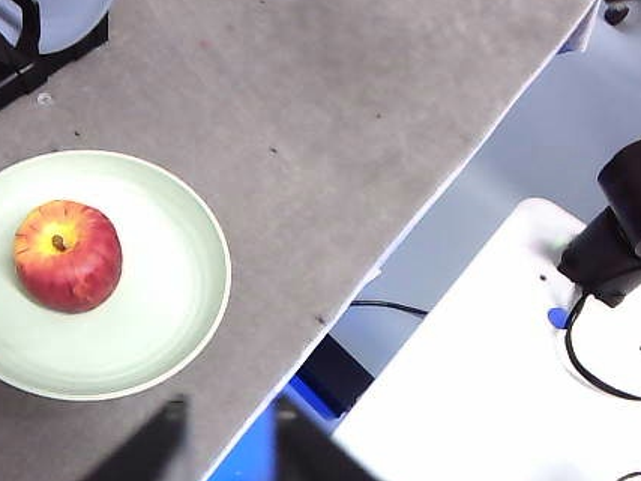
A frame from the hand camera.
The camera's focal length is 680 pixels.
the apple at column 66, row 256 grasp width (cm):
6.7
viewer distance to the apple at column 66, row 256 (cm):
43.2
